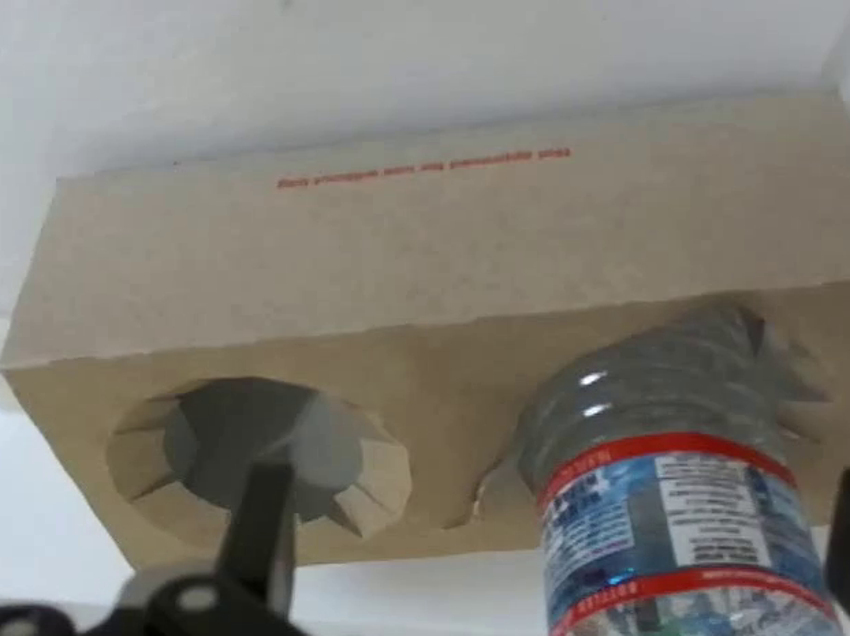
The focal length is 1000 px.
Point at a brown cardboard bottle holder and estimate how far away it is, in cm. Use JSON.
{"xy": [395, 275], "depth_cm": 24.5}
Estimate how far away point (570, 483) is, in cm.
23.6
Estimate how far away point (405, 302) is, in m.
0.240
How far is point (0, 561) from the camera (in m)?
0.374
